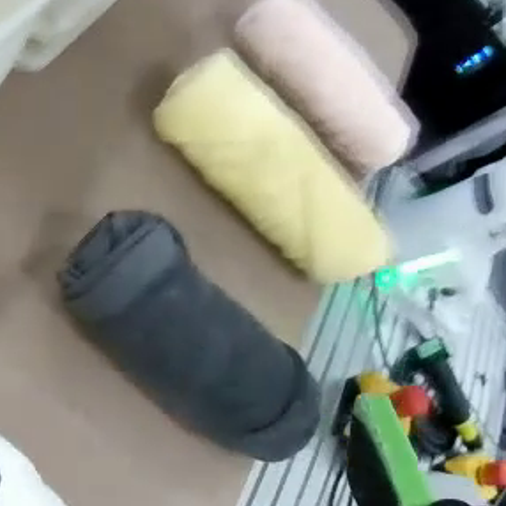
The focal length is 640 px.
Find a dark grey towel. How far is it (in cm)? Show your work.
Pixel: (204, 358)
Edges: (145, 389), (233, 301)
Apparent size = √((233 − 145)² + (389 − 301)²) = 124 px
True size ≈ 8.0 cm
Distance from the camera = focal length × true size / apparent size = 640 × 8.0 / 124 = 41.3 cm
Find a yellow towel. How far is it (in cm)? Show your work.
Pixel: (255, 151)
Edges: (241, 211), (314, 138)
Apparent size = √((314 − 241)² + (211 − 138)²) = 103 px
True size ≈ 8.4 cm
Distance from the camera = focal length × true size / apparent size = 640 × 8.4 / 103 = 52.2 cm
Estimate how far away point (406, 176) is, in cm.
97.8
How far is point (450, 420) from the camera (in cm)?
80.2
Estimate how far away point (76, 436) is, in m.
0.392
